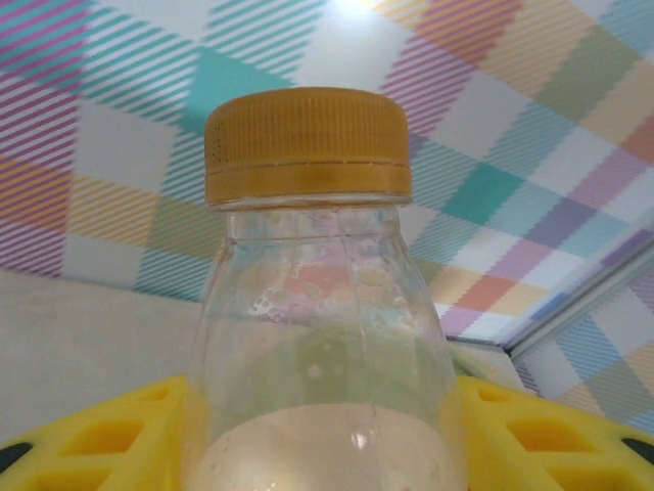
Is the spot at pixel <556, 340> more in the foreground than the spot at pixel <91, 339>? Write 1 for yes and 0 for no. 0
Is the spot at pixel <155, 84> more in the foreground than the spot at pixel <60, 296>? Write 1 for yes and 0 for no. 1
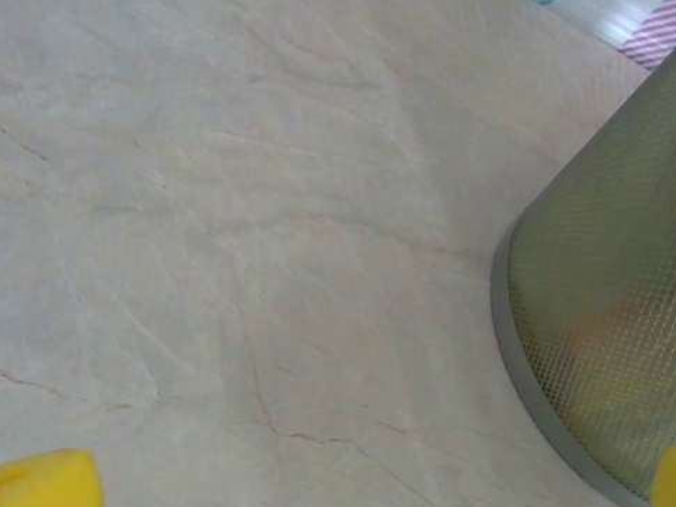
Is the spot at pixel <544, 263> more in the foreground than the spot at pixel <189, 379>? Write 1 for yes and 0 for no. 0
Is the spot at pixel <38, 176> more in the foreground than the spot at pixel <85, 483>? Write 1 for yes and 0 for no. 0
